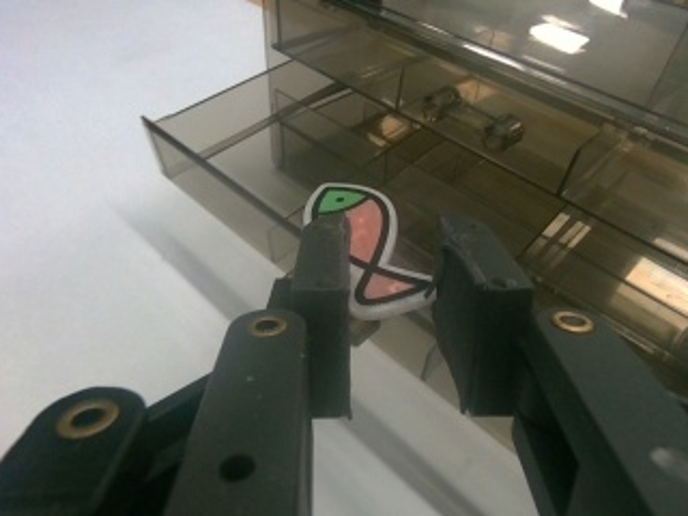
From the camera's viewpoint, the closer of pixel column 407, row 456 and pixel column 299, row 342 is pixel column 299, row 342.
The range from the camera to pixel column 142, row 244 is 23 centimeters.
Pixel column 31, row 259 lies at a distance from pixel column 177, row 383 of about 10 centimeters.
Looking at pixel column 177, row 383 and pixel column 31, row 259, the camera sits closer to pixel column 177, row 383.
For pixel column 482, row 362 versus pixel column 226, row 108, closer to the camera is pixel column 482, row 362.
